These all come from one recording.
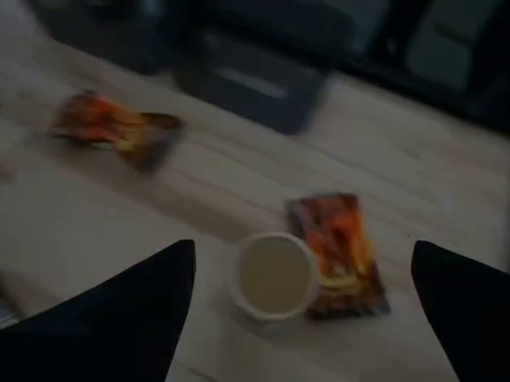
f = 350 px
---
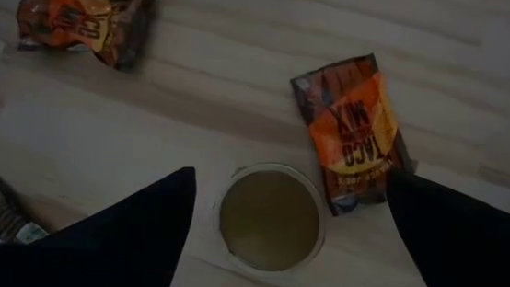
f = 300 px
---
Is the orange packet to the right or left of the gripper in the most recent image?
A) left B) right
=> B
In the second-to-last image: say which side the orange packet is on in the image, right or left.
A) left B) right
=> B
